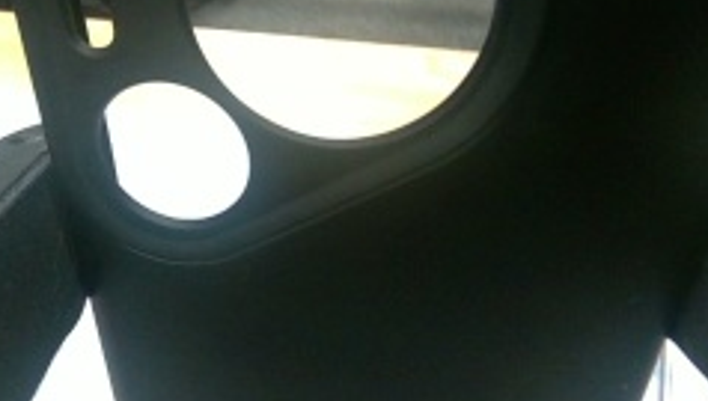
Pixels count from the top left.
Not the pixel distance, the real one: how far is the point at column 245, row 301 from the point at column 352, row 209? I get 0.7 inches.
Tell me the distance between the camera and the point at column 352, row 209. 3.1 inches, roughly.
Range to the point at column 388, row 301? I'd estimate 3.3 inches.
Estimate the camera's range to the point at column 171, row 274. The depth is 3.2 inches.
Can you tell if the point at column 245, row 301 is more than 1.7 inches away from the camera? yep
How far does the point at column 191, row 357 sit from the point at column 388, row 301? They're about 1.1 inches apart.
